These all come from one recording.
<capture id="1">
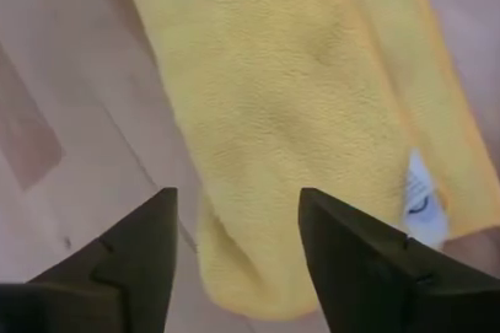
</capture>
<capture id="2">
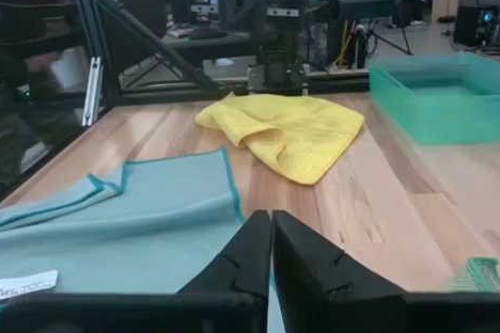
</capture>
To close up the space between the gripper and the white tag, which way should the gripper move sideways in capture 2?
left
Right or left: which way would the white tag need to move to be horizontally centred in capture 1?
left
